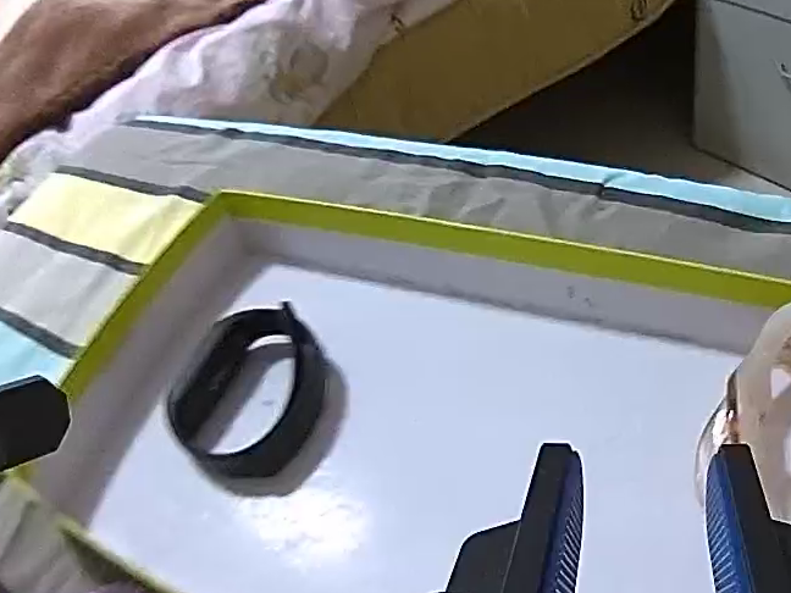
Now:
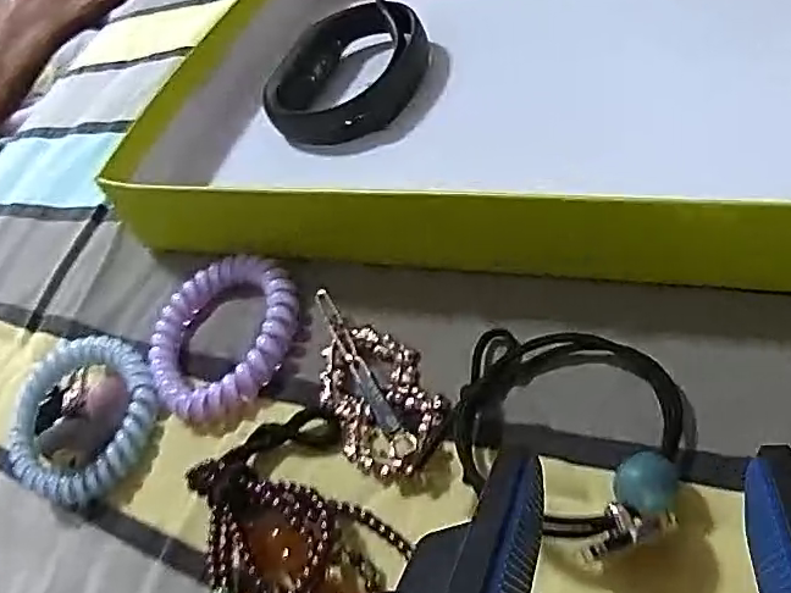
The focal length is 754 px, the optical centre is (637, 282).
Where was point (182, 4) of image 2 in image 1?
[122, 181]
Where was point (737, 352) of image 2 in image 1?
out of view
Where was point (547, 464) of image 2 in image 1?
out of view
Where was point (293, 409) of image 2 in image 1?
out of view
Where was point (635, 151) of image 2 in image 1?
hidden
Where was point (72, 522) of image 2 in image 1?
out of view
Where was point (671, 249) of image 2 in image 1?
out of view
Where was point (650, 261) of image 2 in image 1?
out of view
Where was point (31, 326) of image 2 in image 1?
out of view
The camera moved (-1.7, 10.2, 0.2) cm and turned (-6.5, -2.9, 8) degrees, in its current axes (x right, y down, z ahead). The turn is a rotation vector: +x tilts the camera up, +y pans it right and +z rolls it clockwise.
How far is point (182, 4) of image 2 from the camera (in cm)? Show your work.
Match in image 1: (122, 181)
Lens distortion: too large to triangulate
Estimated depth ≈ 34.9 cm
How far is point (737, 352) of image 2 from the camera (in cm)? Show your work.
Match in image 1: out of view, so can't triangulate
Estimated depth ≈ 16.8 cm
